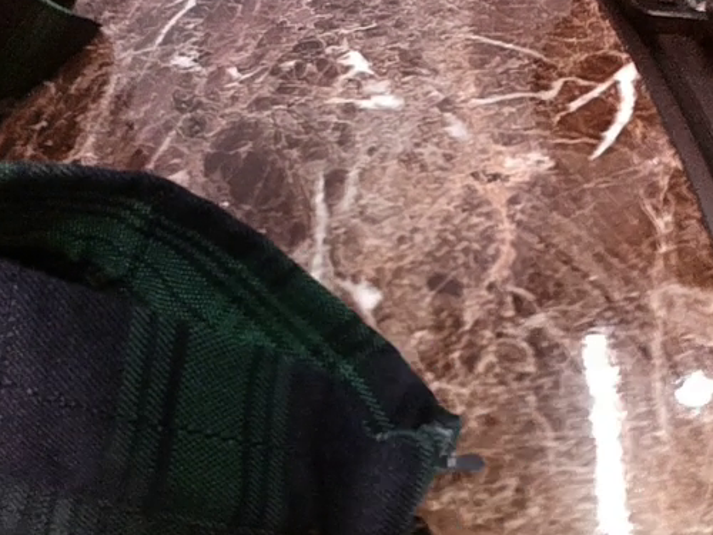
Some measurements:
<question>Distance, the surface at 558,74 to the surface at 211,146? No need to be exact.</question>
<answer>They're about 5 inches apart.</answer>
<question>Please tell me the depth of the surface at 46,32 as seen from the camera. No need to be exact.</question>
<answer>It's 9 inches away.</answer>
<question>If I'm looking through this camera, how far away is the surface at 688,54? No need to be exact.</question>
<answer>Close to 6 inches.</answer>
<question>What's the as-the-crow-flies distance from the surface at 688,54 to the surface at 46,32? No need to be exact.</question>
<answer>It's about 13 inches.</answer>
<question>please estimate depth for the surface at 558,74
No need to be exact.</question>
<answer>About 6 inches.</answer>
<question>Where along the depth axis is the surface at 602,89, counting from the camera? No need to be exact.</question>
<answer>It's 6 inches away.</answer>
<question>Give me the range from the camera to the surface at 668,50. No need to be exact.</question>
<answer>Looks like 6 inches.</answer>
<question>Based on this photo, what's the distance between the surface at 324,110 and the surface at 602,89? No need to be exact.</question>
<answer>~4 inches</answer>
